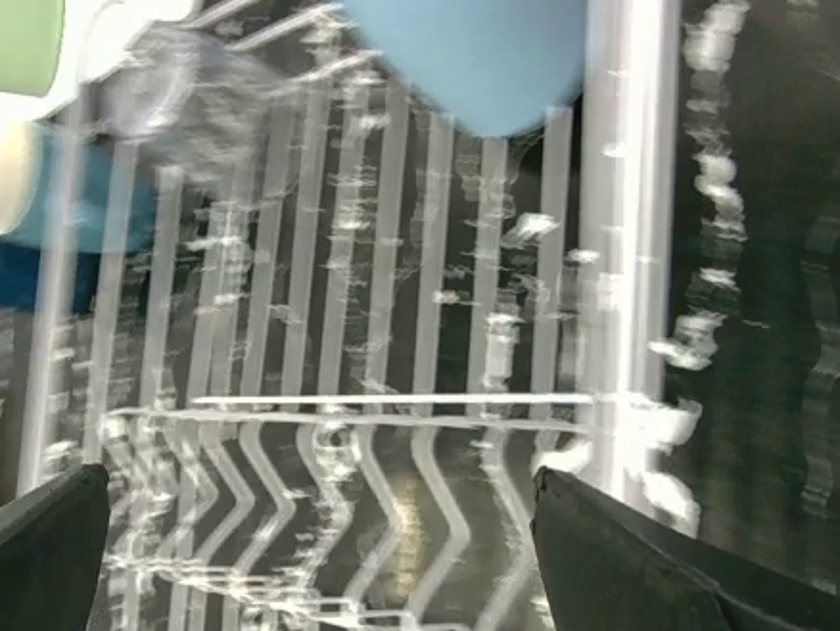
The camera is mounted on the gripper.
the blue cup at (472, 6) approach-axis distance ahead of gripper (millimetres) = 197
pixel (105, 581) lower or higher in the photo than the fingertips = lower
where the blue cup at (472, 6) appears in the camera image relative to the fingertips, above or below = above
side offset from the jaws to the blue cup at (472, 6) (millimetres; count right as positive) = +56
